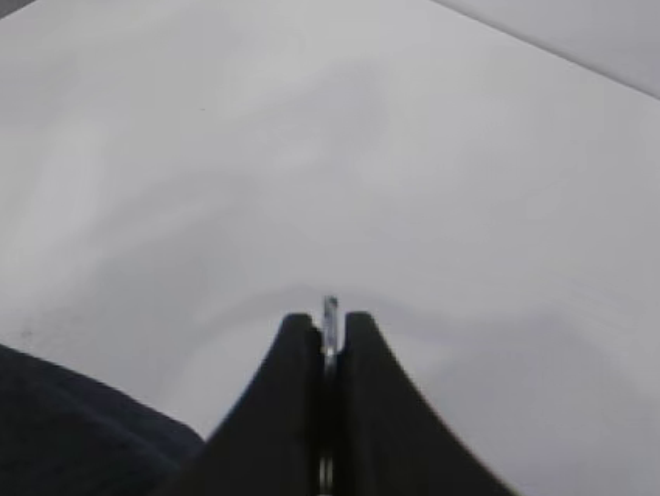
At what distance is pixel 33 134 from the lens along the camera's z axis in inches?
20.27

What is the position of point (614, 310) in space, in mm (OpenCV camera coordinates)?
(115, 25, 310)

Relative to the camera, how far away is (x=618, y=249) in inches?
12.93

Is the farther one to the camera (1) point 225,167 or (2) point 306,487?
(1) point 225,167

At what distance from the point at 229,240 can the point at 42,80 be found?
26.1 cm

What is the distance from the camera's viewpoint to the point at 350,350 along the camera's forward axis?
0.106 metres

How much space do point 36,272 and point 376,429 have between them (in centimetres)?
37.0

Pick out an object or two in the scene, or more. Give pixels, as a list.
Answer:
- ring (330, 308)

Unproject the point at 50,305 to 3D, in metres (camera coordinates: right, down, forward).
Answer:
(-0.144, 0.029, 0.398)

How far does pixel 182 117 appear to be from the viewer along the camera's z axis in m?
0.482

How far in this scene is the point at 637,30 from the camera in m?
0.356

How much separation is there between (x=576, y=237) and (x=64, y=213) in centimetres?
28.7

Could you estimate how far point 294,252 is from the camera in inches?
14.85

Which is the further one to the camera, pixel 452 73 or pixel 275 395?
pixel 452 73

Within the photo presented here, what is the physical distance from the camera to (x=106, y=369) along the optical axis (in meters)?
0.359

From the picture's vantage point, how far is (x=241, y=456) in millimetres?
81

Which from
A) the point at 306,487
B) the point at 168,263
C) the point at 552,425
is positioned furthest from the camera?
the point at 168,263

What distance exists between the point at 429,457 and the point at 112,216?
14.94 inches
